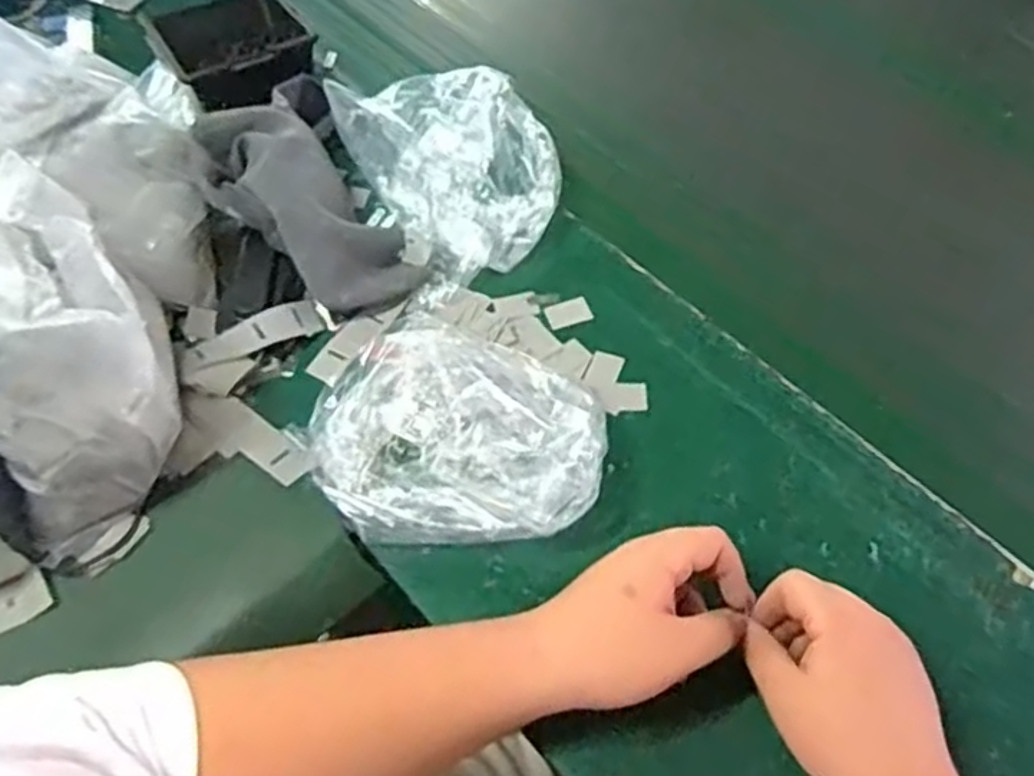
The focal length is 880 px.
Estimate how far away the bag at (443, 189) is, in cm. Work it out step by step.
Endpoints: (347, 153), (558, 153)
Actual size ≈ 16.8 cm
Size in the image = 558 - 347 = 211 px
Distance = focal length * actual size / size in the image = 880 * 16.8 / 211 = 70.1 cm
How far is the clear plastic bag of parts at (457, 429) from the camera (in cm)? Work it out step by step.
Endpoints: (306, 429), (606, 429)
Actual size ≈ 19.0 cm
Size in the image = 606 - 306 = 300 px
Distance = focal length * actual size / size in the image = 880 * 19.0 / 300 = 55.7 cm
